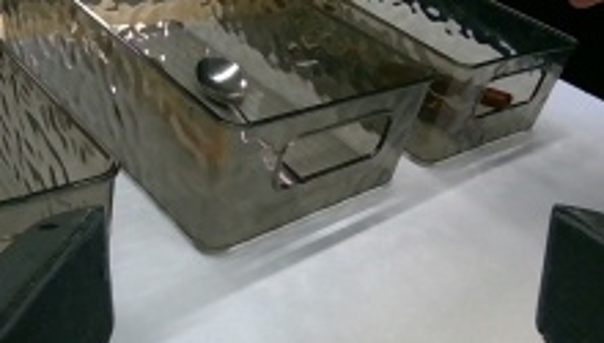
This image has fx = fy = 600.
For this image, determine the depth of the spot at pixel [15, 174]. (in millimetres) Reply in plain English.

Relative to the camera, the spot at pixel [15, 174] sits at a depth of 301mm.

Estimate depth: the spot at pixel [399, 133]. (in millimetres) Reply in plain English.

Relative to the camera, the spot at pixel [399, 133] sits at a depth of 352mm.

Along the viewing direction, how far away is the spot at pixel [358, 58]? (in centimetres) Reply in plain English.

In this image, the depth of the spot at pixel [358, 58] is roughly 38.4cm.

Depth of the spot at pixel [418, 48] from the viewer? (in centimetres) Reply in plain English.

The z-distance from the camera to the spot at pixel [418, 48] is 38.7cm.

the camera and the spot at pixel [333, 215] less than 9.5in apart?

no

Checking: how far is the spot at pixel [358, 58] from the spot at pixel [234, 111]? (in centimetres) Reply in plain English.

The Euclidean distance from the spot at pixel [358, 58] to the spot at pixel [234, 111] measures 9.2cm.

